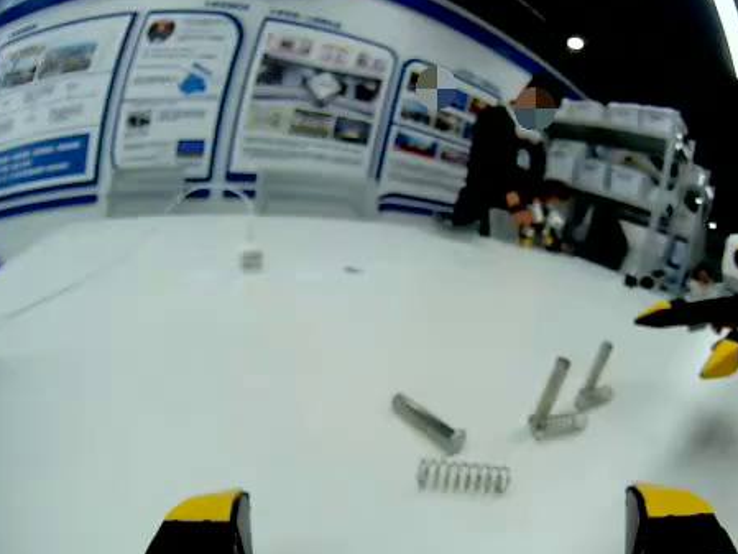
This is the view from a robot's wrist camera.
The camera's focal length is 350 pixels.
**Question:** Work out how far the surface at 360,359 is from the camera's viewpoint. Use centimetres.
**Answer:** 29.7 centimetres

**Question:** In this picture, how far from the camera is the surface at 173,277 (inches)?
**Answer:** 16.8 inches

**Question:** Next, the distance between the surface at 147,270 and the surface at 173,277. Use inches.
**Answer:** 2.4 inches

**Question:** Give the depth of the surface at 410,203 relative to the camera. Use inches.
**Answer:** 100.3 inches

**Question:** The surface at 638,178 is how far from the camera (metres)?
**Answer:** 1.964 metres

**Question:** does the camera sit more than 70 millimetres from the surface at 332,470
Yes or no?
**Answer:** yes

